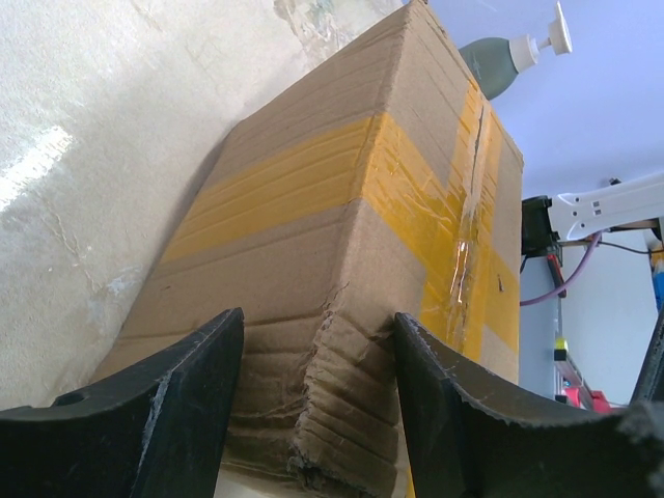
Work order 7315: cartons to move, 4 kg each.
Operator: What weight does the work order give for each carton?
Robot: 4 kg
Operator: From this vantage point, how far off is the point at (71, 225), in centimetres?
Robot: 23.0 centimetres
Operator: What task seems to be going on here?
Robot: The gripper seems to be grasping or handling a cardboard box.
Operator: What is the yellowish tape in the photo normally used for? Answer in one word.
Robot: Sealing
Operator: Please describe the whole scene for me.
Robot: Two black gripper fingers are at the bottom of the view, by the crumpled edge of a brown cardboard box with yellowish tape on it. The box is on a pale, scuffed surface. Behind it are a bottle with a white pump top, some cables and a few other items.
Operator: Does the camera see the point at (101, 357) at a greater distance than the point at (267, 288)?
Robot: Yes
Operator: Along the viewing direction, how far away is the box located at (342, 218), in centimetres?
Robot: 14.5 centimetres
